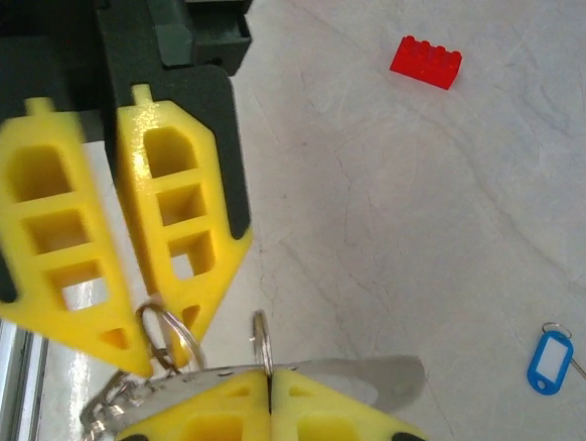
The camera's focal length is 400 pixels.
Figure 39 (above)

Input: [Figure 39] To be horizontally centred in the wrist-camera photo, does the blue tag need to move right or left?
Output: Left.
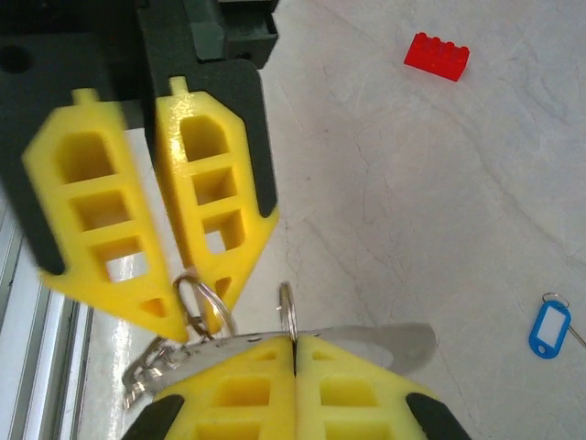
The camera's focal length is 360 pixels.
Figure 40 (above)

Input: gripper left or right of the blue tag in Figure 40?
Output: Left.
